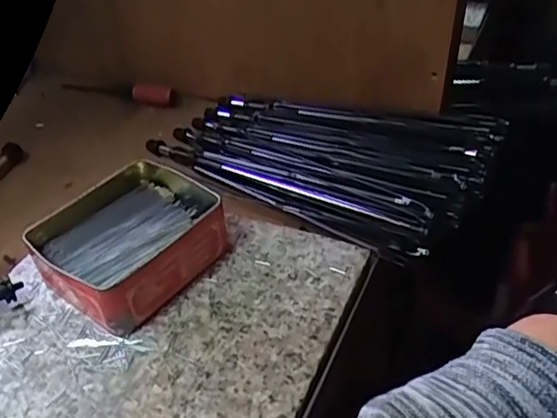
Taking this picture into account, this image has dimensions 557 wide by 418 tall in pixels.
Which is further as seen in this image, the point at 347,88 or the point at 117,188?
the point at 347,88

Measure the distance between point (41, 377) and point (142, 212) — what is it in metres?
0.147

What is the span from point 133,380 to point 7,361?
92mm

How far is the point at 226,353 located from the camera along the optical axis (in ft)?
1.257

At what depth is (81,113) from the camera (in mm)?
674

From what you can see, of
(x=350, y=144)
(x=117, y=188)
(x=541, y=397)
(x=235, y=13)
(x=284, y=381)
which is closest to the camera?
(x=541, y=397)

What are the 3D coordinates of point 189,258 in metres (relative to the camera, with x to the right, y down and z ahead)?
(-0.066, 0.036, 0.424)

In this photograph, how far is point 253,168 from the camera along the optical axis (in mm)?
536

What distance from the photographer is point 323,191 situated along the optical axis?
0.484 m

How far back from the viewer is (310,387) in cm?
36.1

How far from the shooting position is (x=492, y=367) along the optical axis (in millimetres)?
242

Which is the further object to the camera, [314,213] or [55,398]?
[314,213]

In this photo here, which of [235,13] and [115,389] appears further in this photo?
[235,13]

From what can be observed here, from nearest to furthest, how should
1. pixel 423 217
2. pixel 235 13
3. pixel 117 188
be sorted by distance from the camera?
pixel 423 217 < pixel 117 188 < pixel 235 13

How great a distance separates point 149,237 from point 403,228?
194 mm

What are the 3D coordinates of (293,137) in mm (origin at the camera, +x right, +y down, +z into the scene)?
(15, -71, 570)

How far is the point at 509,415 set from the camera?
219mm

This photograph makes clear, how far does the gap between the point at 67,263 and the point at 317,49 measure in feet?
0.974

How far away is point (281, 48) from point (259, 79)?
6.5 centimetres

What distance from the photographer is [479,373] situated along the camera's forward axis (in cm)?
23.9

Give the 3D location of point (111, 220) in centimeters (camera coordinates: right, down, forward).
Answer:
(-13.4, 0.9, 46.1)

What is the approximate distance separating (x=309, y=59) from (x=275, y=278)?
239 millimetres

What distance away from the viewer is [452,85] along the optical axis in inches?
22.90
